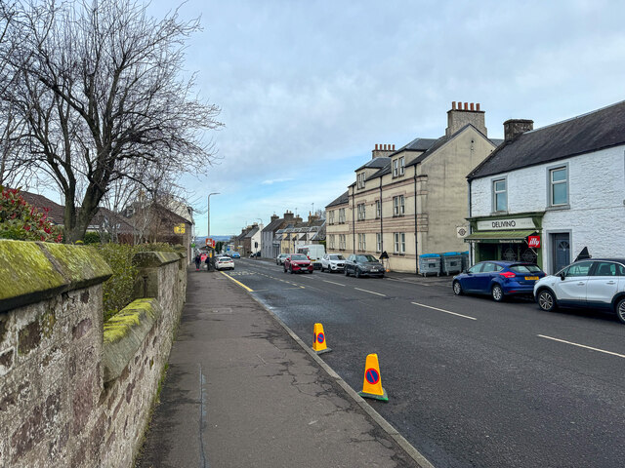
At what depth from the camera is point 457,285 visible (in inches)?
720

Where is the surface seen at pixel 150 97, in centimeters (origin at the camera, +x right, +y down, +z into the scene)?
(-382, -322, 995)

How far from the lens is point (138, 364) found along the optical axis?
13.1 ft

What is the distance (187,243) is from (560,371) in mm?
47910

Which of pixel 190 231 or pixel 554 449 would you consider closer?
pixel 554 449

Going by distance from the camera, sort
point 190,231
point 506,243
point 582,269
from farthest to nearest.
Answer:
1. point 190,231
2. point 506,243
3. point 582,269

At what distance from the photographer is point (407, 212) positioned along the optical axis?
3234 centimetres

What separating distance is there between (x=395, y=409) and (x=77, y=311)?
4.40 meters

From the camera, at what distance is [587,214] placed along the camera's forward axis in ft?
58.0

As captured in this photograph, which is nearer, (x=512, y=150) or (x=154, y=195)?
(x=154, y=195)

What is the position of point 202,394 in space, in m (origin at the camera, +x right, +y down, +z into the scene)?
(-1.50, 2.19, 5.75)

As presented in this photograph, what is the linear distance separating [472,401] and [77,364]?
506cm

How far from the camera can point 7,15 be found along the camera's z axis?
555 cm

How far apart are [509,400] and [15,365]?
584 centimetres

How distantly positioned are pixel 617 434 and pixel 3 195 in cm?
649

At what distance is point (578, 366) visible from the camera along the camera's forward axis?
23.5ft

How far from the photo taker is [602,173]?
17.1 metres

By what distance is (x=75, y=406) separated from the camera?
7.61 ft

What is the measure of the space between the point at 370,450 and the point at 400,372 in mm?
2955

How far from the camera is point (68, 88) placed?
901cm

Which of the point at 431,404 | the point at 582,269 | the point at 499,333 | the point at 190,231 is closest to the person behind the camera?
the point at 431,404

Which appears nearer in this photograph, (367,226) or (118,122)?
(118,122)

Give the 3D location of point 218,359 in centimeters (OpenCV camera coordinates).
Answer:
(-171, 228, 763)
